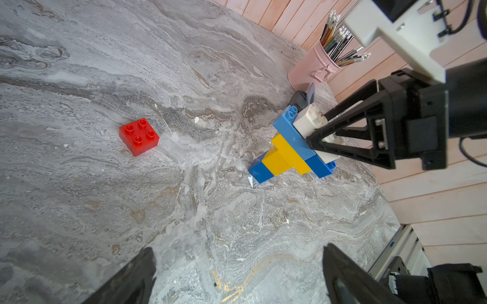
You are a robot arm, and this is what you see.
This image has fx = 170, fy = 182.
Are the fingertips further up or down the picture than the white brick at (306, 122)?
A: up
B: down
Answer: B
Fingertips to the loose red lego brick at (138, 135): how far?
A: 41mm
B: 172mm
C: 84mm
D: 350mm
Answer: B
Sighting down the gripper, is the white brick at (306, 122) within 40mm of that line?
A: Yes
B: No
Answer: B
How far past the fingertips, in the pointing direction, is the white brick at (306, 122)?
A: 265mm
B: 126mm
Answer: B
